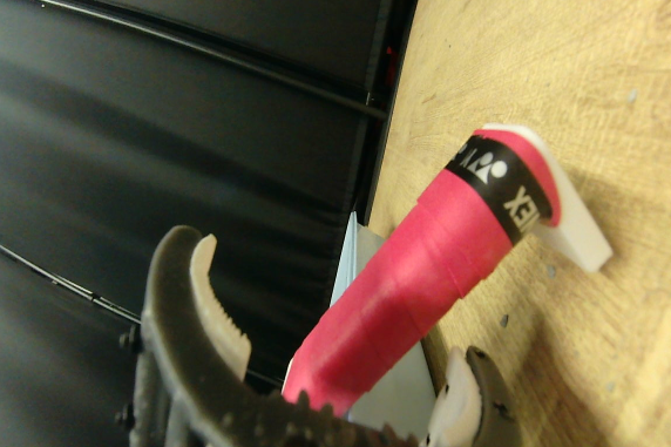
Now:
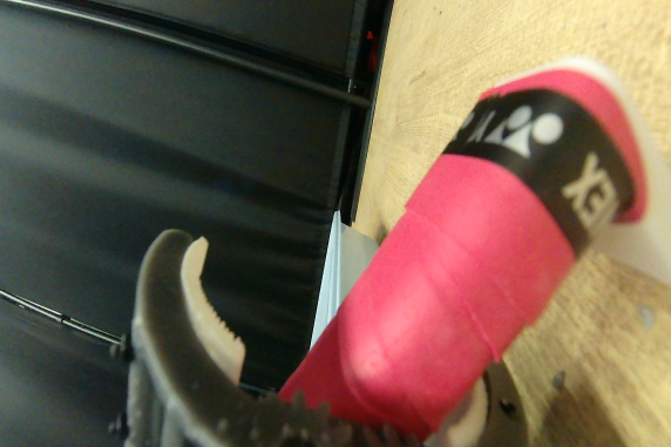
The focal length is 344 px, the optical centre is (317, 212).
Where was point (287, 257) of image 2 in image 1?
[301, 256]
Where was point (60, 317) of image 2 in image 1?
[91, 295]
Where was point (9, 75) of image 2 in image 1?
[57, 76]
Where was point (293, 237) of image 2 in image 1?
[308, 238]
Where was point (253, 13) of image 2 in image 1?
[283, 29]
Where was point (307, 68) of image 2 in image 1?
[329, 82]
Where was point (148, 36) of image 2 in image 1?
[185, 47]
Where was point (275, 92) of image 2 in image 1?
[298, 102]
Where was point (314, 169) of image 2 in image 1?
[331, 175]
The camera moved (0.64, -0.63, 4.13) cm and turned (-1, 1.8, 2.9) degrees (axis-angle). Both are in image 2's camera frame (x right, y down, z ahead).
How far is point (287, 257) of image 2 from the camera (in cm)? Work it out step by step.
Match in image 1: (301, 256)
Lens distortion: small
With the camera's turn undone = (301, 256) rotated by (1, -1.8, -2.9) degrees = (292, 251)
Shift in y = 251 − 257 = -6 px, too small to triangulate
Estimated depth ≈ 61.8 cm
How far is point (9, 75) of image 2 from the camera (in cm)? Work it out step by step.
Match in image 1: (57, 76)
Lens distortion: too large to triangulate
Estimated depth ≈ 57.4 cm
